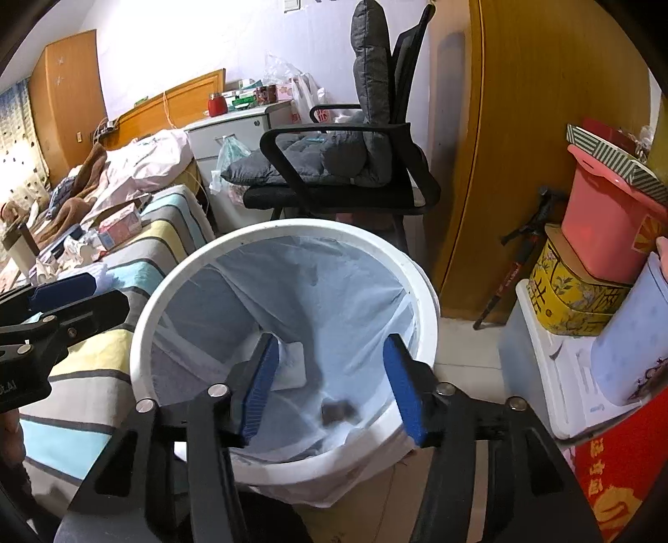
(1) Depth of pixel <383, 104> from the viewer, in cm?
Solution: 40.2
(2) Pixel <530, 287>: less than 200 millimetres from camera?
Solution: no
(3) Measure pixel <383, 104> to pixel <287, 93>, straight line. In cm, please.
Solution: 72.1
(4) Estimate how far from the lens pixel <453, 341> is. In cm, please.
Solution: 67.8
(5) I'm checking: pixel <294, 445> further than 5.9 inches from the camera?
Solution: yes
